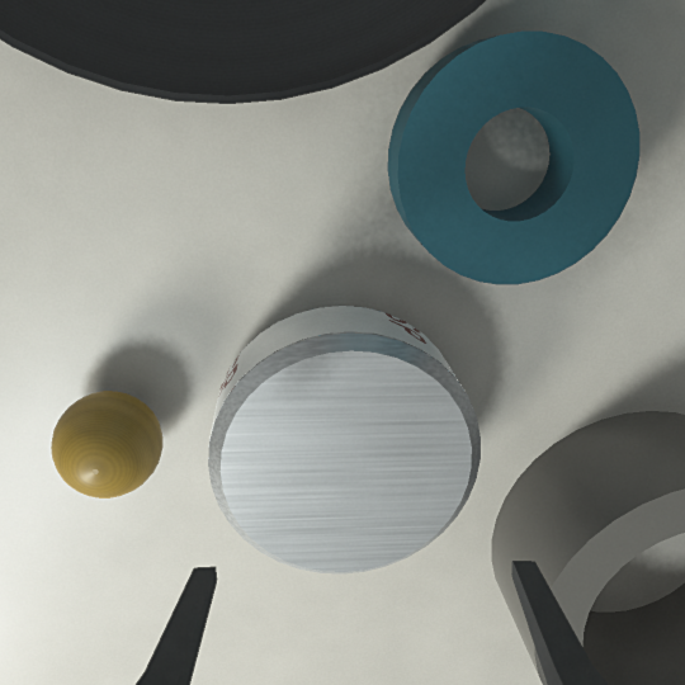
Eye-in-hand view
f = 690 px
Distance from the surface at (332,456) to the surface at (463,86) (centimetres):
11.2 cm
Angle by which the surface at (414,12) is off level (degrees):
34°
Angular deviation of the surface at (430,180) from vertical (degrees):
90°
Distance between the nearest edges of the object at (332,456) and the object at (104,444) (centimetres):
1.6 cm
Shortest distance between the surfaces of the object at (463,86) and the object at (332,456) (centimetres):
2.3 cm
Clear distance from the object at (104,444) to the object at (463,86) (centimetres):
10.0 cm
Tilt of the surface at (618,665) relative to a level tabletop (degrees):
90°
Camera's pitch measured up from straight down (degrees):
21°
